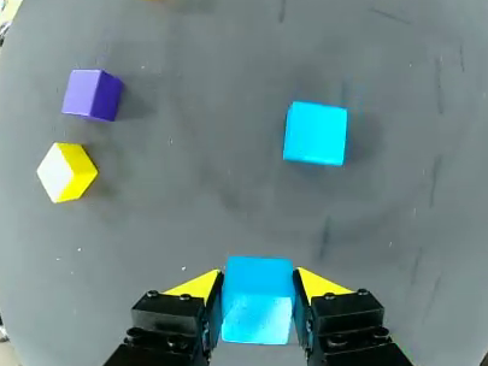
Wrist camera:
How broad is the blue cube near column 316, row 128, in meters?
approx. 0.032 m
